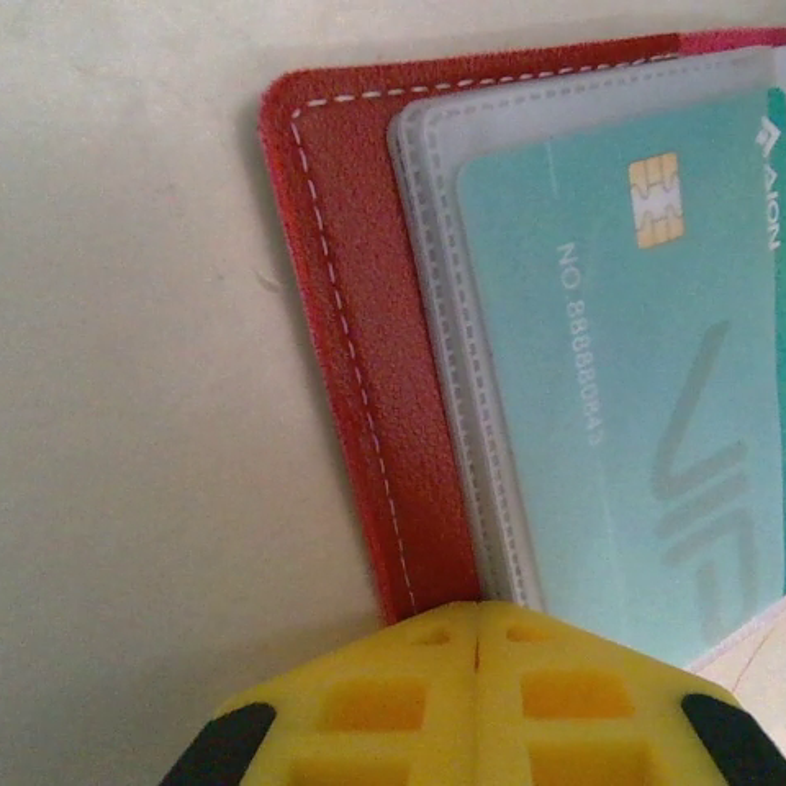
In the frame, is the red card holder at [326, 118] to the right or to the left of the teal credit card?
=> left
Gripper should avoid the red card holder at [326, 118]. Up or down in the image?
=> down
